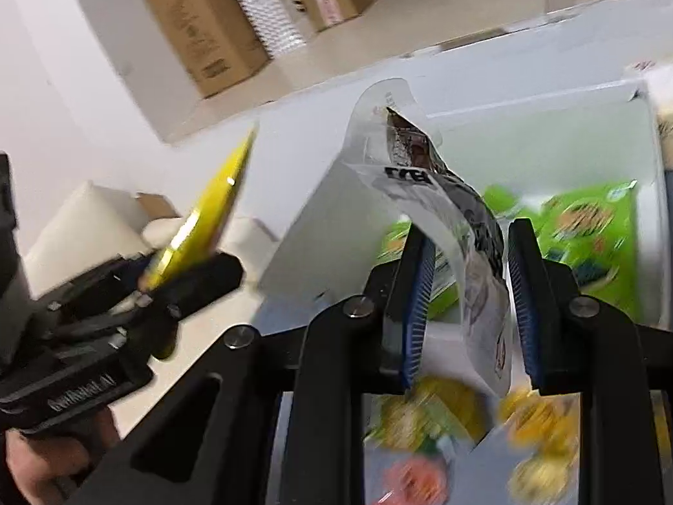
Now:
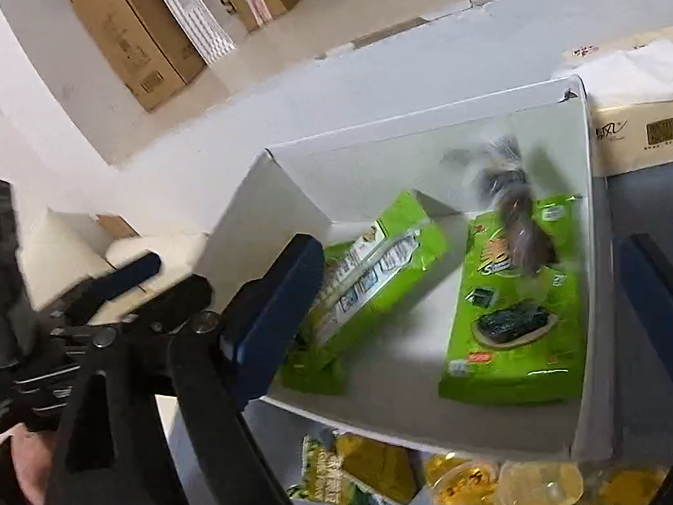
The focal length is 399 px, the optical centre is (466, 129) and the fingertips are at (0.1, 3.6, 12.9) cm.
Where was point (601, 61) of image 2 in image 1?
[659, 72]
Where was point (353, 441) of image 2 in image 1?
[430, 386]
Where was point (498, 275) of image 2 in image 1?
[568, 240]
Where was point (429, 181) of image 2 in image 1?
[510, 162]
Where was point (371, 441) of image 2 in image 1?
[448, 384]
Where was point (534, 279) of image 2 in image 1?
[598, 243]
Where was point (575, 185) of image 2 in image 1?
[636, 172]
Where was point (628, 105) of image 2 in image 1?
out of view
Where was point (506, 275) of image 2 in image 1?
[575, 241]
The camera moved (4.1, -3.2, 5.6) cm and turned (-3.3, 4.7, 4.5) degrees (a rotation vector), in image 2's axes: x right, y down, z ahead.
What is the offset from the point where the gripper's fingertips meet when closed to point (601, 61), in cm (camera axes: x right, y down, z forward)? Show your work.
In image 1: (659, 72)
Lens distortion: too large to triangulate
Depth ~ 26.5 cm
Right of the camera ~ 9.4 cm
Down from the camera ~ -4.7 cm
From the fingertips = (right, down, depth) - fingertips = (9.4, -4.7, 26.5) - (0.1, 3.6, 12.9) = (9.3, -8.3, 13.6) cm
Between the fingers? no
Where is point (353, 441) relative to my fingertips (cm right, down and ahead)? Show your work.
In image 1: (430, 386)
Lens distortion: too large to triangulate
Depth ~ 18.5 cm
Right of the camera ~ -7.1 cm
Down from the camera ~ 19.5 cm
From the fingertips = (right, down, depth) - fingertips = (-7.1, 19.5, 18.5) - (0.1, 3.6, 12.9) = (-7.2, 15.9, 5.6) cm
Between the fingers? no
